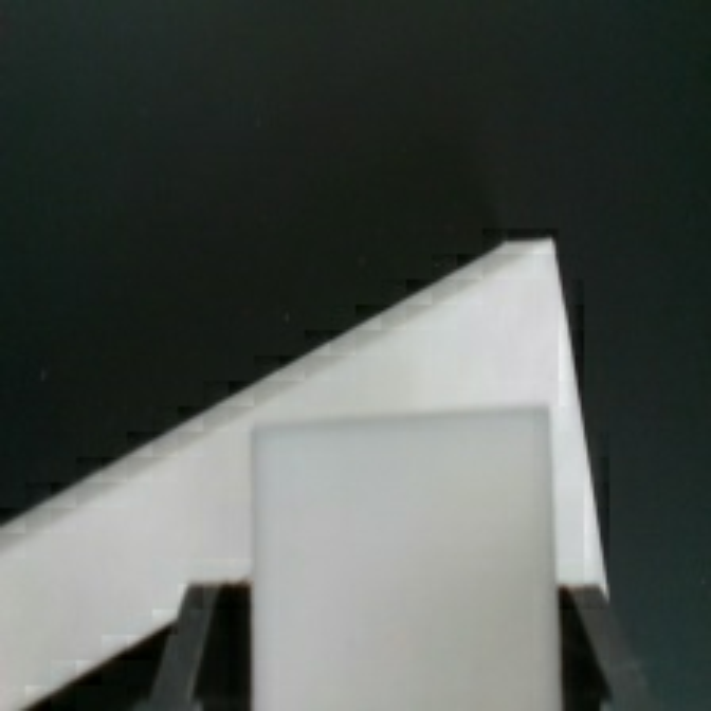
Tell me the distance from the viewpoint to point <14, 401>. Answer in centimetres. 13.7 centimetres or so.
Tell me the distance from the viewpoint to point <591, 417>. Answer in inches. Around 6.1 inches.
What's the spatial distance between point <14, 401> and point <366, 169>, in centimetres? That's roughly 10.3 centimetres.
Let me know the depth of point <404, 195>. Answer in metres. 0.145 metres.
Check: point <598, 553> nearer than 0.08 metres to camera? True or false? false
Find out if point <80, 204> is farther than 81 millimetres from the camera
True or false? true
